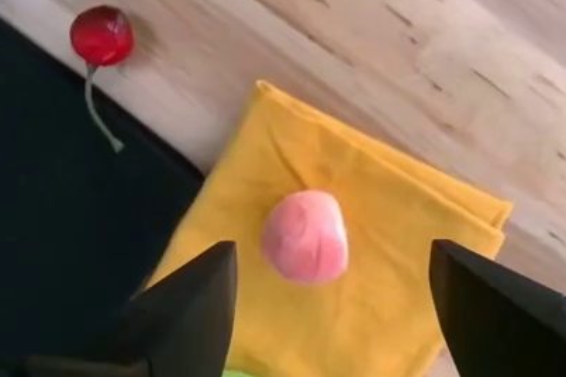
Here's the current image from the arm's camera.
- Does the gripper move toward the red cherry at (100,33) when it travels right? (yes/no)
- no
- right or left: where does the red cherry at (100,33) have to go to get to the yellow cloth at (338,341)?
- right
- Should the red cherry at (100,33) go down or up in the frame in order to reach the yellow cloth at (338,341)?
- down
